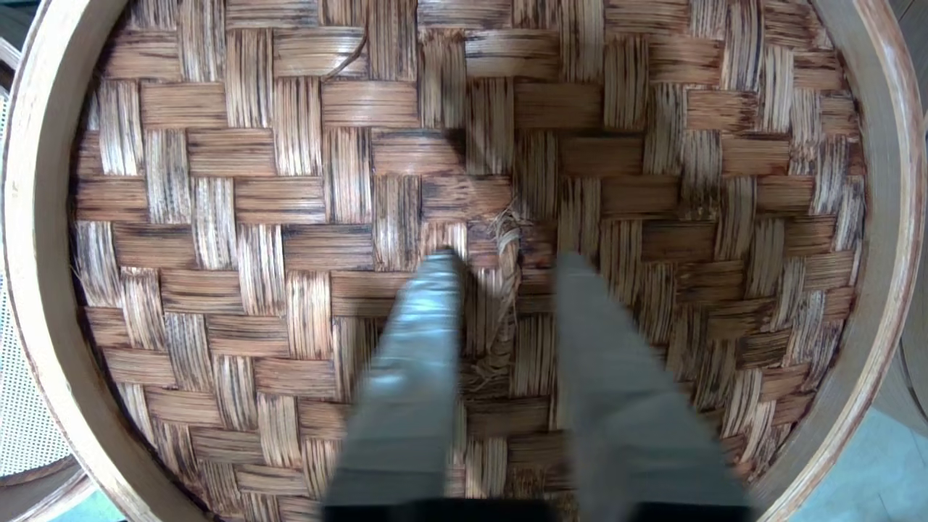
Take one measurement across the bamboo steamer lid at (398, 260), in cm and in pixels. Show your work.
True size ~ 24.2 cm
Endpoints: (73, 260), (858, 260)
Size in pixels = 858 - 73 = 785 px
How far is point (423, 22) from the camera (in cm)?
12.1
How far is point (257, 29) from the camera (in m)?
0.12
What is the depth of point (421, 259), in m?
0.13
